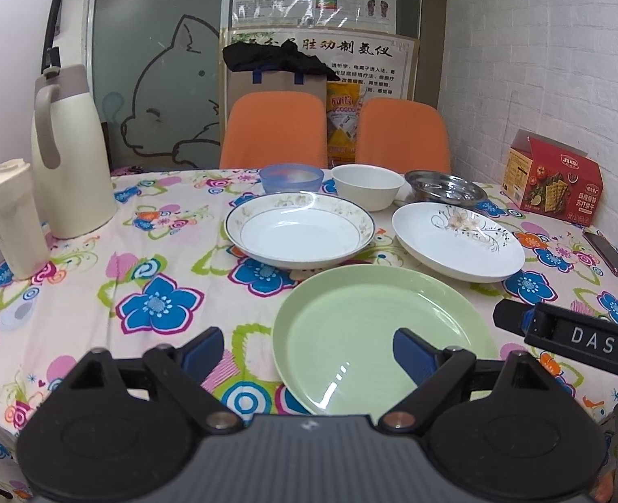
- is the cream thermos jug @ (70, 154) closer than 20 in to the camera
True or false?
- true
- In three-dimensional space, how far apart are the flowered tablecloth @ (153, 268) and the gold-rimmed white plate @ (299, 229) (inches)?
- about 7.3 in
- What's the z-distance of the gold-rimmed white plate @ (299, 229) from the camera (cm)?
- about 38.4 cm
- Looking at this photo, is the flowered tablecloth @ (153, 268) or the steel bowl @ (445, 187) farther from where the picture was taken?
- the steel bowl
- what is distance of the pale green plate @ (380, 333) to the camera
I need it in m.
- about 0.244 m
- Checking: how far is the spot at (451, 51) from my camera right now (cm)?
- about 109.3 cm
